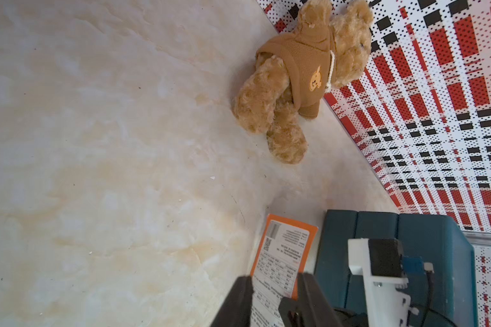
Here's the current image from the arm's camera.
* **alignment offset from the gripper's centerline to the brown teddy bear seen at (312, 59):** Right: 66 mm, up: 71 mm.
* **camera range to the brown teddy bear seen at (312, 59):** 345 mm.
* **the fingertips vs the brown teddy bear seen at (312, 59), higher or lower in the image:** Lower.
